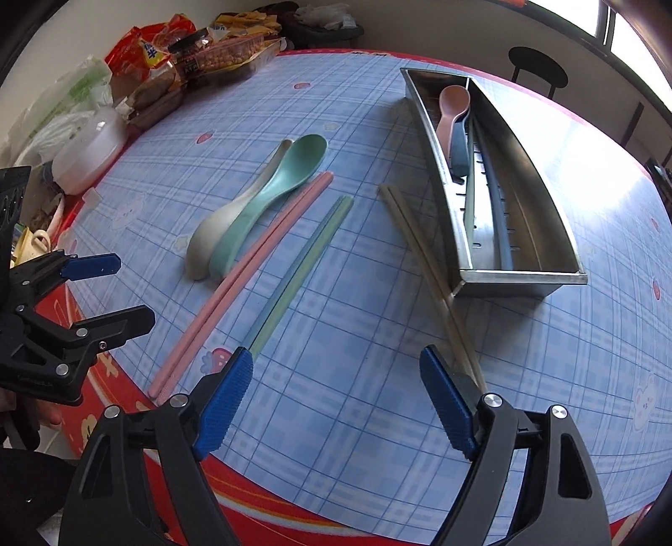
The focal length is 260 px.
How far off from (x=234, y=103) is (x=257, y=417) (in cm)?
41.1

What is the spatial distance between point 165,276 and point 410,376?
7.99 inches

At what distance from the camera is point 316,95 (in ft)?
0.930

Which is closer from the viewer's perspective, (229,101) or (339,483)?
(339,483)

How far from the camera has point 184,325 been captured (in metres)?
0.166

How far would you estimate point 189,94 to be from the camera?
15.31 inches

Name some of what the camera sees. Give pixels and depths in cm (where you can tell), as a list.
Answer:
- pink spoon (452, 105): 21.4 cm
- white lidded container (87, 147)
- steel tray (524, 276): 11.1 cm
- black chair (537, 67)
- beige chopsticks (420, 248): 16.5 cm
- blue spoon (460, 147): 18.6 cm

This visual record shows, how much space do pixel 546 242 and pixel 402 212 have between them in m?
0.115

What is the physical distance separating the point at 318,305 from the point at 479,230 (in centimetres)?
12.9

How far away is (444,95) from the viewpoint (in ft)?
0.726

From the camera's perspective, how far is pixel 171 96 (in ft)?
1.062

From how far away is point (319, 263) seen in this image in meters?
0.174

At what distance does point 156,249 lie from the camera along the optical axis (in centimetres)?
20.2

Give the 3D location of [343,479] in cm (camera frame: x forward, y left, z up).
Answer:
(11.5, -0.5, -11.4)

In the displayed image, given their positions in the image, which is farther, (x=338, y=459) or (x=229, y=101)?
(x=229, y=101)

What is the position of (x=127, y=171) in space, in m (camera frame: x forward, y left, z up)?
(0.288, 0.335, 0.174)

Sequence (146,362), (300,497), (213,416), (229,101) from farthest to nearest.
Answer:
(229,101) → (146,362) → (300,497) → (213,416)

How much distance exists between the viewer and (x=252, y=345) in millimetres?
155
